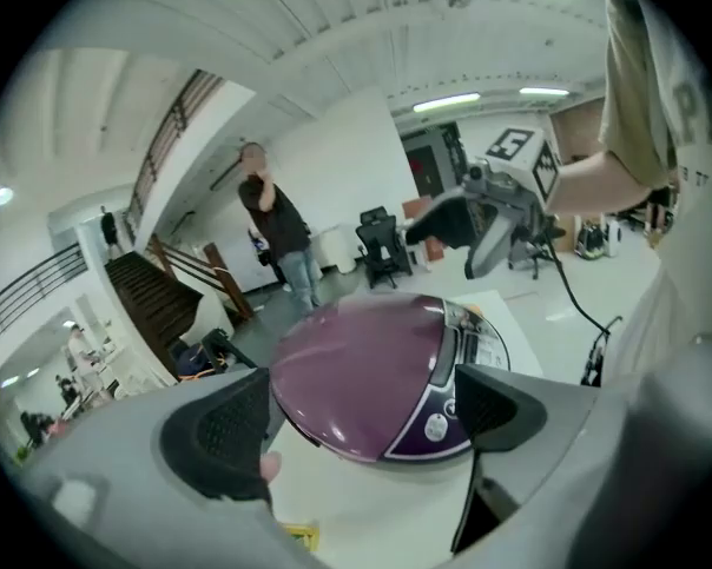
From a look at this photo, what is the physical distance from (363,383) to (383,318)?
3.49 inches

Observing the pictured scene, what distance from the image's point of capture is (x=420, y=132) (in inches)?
136.56

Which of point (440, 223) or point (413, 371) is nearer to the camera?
point (413, 371)

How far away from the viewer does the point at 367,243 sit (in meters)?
2.188

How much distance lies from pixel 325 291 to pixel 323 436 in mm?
2370

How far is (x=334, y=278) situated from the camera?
2827mm

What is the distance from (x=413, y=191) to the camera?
2378 mm

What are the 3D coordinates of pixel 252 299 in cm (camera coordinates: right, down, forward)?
(-221.3, 33.3, 350.4)

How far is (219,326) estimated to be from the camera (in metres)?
0.793

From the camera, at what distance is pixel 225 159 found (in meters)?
2.185

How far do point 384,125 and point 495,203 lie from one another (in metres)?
2.851

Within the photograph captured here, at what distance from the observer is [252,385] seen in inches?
2.93

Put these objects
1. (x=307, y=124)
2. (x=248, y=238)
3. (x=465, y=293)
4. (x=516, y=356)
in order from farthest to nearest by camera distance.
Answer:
(x=248, y=238) > (x=307, y=124) > (x=465, y=293) > (x=516, y=356)

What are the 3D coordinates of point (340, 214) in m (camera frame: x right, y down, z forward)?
(-0.259, -1.123, 2.738)

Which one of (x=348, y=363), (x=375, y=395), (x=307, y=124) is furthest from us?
(x=307, y=124)

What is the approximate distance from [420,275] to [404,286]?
0.335 metres

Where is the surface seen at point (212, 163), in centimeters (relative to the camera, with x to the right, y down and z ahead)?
(-232.4, -195.0, 206.3)

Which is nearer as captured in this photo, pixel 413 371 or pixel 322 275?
pixel 413 371

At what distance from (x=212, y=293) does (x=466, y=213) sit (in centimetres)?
128.5

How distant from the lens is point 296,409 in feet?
0.554

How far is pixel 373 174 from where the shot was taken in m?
2.358

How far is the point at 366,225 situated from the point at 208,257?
231.2cm

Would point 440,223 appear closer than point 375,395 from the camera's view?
No
